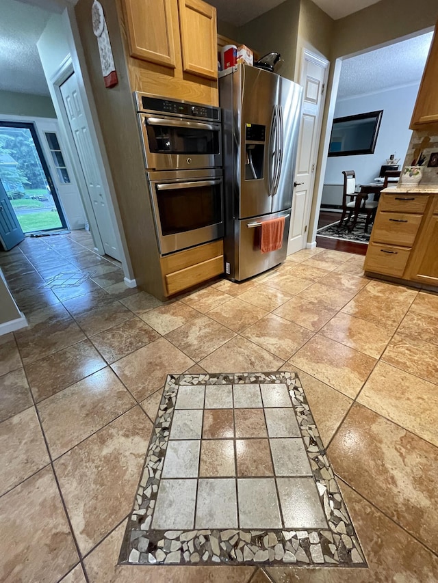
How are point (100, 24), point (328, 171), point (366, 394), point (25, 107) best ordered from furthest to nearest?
point (328, 171) → point (25, 107) → point (100, 24) → point (366, 394)

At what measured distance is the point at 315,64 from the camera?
262 centimetres

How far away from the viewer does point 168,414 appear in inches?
49.1

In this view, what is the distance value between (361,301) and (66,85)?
3.88m

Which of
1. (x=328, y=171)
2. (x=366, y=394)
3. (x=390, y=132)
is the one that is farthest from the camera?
(x=328, y=171)

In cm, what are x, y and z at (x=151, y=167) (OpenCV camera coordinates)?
(-49, -91, 174)

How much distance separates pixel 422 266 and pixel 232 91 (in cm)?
227

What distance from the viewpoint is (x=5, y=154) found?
4746 millimetres

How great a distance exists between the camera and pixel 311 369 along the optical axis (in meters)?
1.48

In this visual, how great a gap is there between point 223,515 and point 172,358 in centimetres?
89

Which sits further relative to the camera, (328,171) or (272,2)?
(328,171)

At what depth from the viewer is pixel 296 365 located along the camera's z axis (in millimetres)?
1513

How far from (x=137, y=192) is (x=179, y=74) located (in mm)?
892

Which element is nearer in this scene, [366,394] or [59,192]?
[366,394]

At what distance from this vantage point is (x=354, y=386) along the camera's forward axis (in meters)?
1.36

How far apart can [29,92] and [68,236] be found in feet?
8.78

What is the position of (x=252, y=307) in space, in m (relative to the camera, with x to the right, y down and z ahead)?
(0.30, 0.15, 2.15)

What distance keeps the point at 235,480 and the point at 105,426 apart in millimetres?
684

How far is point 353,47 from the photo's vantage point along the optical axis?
260 cm

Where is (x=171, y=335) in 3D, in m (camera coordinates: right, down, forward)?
(-0.36, 0.33, 1.83)

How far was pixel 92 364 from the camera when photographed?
5.22 ft

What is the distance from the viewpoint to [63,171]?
5.11m
